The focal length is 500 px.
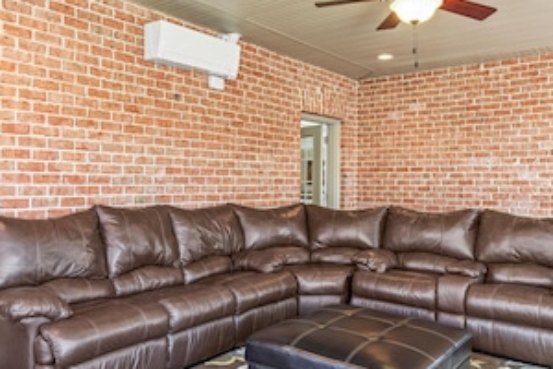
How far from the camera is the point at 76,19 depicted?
3703mm

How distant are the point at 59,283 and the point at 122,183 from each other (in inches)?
45.6

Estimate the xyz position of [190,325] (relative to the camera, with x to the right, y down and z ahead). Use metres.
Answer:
(-0.53, 0.89, 3.14)

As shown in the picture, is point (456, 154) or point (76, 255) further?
point (456, 154)

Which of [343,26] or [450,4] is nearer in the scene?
[450,4]

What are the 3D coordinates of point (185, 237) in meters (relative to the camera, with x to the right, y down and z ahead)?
(-0.72, 0.42, 3.96)

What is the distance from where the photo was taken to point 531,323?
3.35 metres

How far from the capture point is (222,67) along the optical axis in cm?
464

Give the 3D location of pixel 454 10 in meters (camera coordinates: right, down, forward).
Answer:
(1.12, -1.10, 3.14)

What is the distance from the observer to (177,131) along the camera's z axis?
178 inches

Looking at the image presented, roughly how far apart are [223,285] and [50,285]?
3.67ft

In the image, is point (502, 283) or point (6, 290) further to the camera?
point (502, 283)

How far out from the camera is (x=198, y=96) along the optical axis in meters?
4.70

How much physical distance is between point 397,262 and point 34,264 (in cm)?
294

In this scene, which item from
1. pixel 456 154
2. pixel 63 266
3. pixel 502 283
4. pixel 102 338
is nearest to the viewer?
pixel 102 338

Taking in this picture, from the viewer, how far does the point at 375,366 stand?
2.30 m

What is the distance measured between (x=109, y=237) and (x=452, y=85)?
170 inches

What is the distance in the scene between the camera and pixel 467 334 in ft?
9.24

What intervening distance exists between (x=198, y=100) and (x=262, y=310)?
2.08 metres

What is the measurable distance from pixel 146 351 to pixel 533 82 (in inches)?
187

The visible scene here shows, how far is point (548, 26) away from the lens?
4.38 m

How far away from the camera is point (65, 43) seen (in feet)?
11.9

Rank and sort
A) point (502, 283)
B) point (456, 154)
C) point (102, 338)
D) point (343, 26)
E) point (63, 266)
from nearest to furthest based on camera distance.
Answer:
point (102, 338)
point (63, 266)
point (502, 283)
point (343, 26)
point (456, 154)
